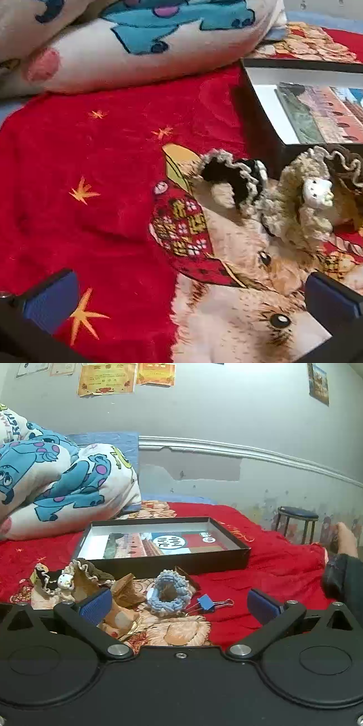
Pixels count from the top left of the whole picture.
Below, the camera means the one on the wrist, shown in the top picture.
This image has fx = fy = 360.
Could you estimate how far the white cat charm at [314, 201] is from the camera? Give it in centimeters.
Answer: roughly 21.9 centimeters
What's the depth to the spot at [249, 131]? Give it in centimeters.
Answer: roughly 37.1 centimeters
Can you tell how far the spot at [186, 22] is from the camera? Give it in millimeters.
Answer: roughly 444 millimeters
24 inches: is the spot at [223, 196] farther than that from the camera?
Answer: no
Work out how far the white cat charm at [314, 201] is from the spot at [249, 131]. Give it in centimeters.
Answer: roughly 16.7 centimeters
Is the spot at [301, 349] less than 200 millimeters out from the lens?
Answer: yes
